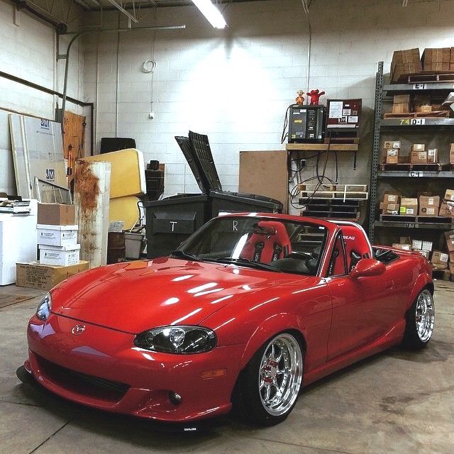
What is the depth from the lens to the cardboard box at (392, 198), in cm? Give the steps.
Edges: (383, 197), (399, 199)
Actual size across the line of sight ≈ 27.6 cm
Apparent size = √((399 - 383)² + (199 - 197)²) = 16 px
Focal length ≈ 460 px
Depth = focal length × actual size / apparent size = 460 × 27.6 / 16 = 793.5 cm
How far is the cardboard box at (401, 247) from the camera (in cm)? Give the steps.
Edges: (392, 246), (411, 247)
Actual size across the line of sight ≈ 33.0 cm
Apparent size = √((411 - 392)² + (247 - 246)²) = 19 px
Depth = focal length × actual size / apparent size = 460 × 33.0 / 19 = 798.9 cm
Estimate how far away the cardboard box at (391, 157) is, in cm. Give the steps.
Edges: (391, 148), (391, 164)
Actual size across the line of sight ≈ 26.4 cm
Apparent size = 164 - 148 = 16 px
Depth = focal length × actual size / apparent size = 460 × 26.4 / 16 = 759.0 cm
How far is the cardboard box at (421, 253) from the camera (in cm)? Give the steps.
Edges: (412, 249), (430, 259)
Actual size across the line of sight ≈ 33.5 cm
Apparent size = √((430 - 412)² + (259 - 249)²) = 21 px
Depth = focal length × actual size / apparent size = 460 × 33.5 / 21 = 733.8 cm
